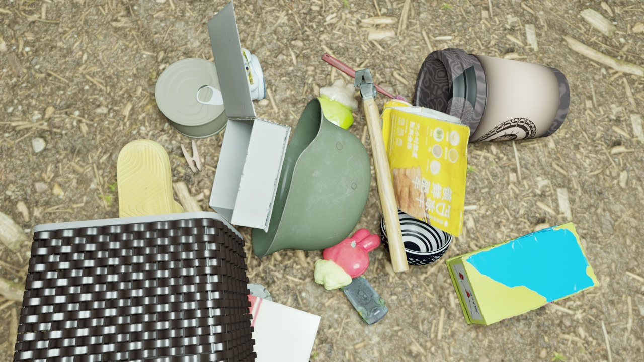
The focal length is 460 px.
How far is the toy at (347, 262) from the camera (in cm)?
78.5
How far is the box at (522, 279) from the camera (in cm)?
79.9
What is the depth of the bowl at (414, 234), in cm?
79.6
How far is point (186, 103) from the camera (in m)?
0.796
